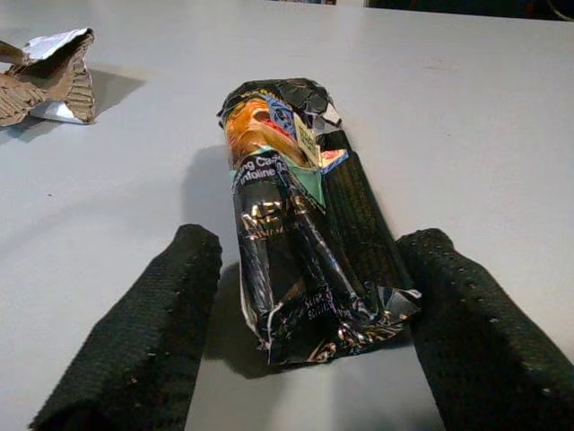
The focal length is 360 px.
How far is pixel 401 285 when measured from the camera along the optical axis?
8.4 centimetres

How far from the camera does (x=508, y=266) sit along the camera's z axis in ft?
0.39

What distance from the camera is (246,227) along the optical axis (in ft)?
0.30

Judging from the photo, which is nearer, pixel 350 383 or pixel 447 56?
pixel 350 383

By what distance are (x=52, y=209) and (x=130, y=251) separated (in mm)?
43

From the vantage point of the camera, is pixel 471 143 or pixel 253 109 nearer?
pixel 253 109

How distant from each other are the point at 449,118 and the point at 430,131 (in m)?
0.02

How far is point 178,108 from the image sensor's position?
20.4 cm

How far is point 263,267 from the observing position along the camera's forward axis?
0.279 ft

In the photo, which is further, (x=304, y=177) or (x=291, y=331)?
(x=304, y=177)

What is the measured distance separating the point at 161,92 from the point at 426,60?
7.39 inches

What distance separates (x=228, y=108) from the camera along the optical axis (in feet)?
0.44

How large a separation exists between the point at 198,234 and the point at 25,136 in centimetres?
14.6

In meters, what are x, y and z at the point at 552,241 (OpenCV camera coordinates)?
(0.092, 0.011, 0.126)

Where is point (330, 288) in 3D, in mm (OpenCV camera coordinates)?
(10, 18, 86)

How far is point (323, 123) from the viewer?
5.83 inches

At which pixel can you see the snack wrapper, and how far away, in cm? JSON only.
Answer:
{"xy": [296, 233], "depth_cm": 9.4}

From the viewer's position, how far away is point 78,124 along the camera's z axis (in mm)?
190
